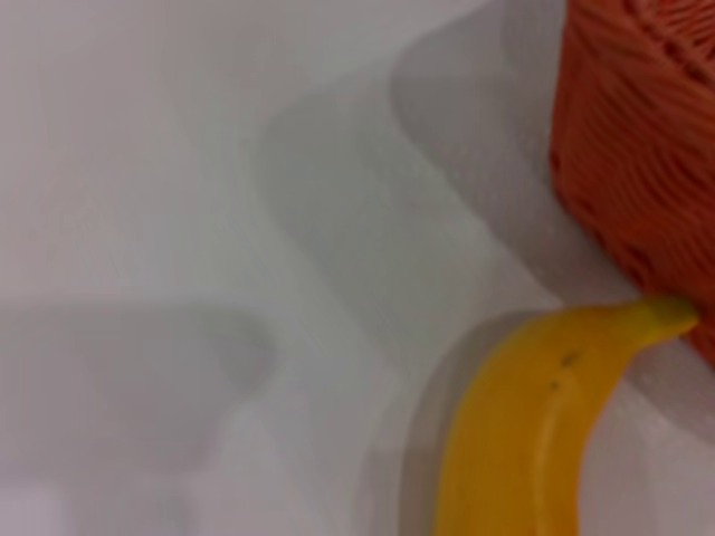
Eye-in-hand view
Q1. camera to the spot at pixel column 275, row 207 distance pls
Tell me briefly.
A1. Estimated at 270 millimeters.

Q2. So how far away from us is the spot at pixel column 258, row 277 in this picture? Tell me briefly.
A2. The depth is 258 millimeters.

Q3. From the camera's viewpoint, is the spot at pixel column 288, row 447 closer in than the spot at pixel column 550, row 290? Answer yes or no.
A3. yes

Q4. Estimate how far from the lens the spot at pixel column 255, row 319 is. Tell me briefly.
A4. The spot at pixel column 255, row 319 sits about 252 millimeters away.

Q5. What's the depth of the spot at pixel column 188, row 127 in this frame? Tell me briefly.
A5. Somewhere near 278 millimeters.

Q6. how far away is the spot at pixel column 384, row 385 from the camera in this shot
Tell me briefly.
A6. 249 millimeters or so.

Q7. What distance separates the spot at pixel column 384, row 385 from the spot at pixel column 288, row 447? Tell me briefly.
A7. Just about 41 millimeters.

